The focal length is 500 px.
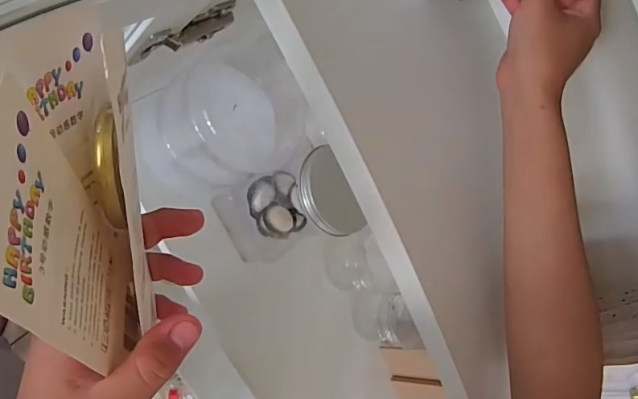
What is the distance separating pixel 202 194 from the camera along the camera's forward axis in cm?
57.0

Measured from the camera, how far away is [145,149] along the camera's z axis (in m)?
0.531

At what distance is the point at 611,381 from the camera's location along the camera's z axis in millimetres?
366

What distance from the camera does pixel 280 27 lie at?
273 mm

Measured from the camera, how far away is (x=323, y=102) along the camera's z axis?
278mm

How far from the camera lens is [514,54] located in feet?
0.947

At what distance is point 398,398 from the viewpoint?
0.730 meters

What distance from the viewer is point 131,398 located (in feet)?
0.542

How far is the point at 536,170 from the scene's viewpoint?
0.284 metres
